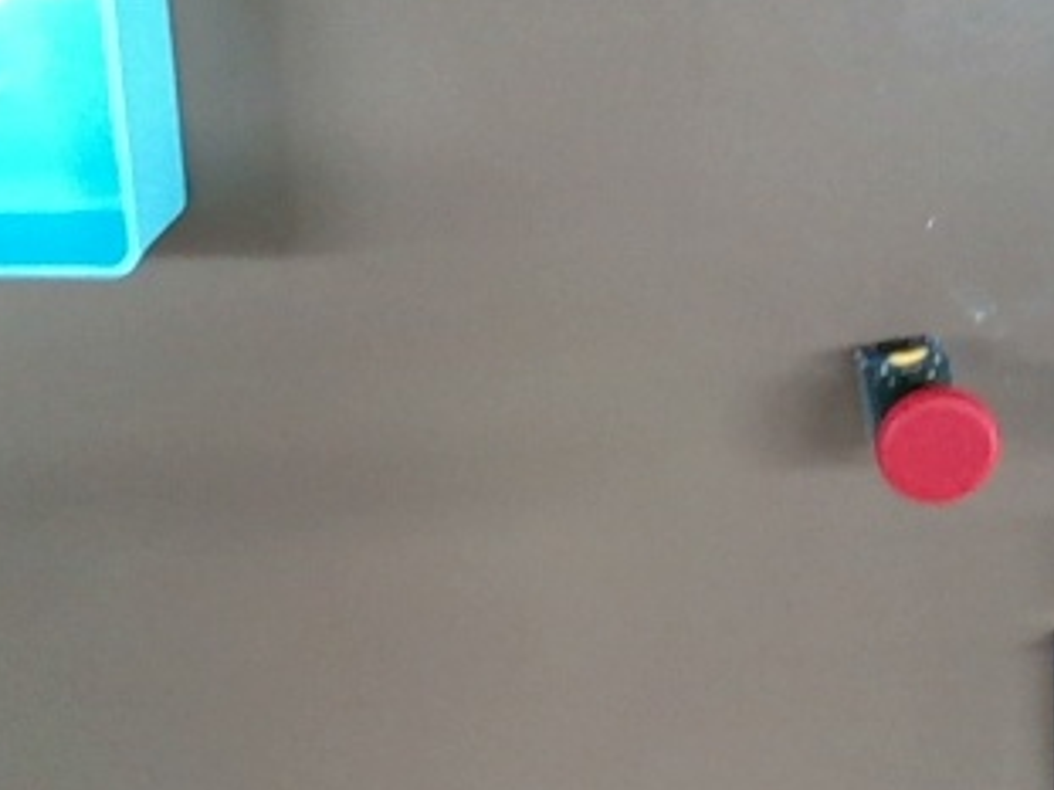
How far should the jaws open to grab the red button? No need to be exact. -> around 4 centimetres
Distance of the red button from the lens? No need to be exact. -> around 41 centimetres
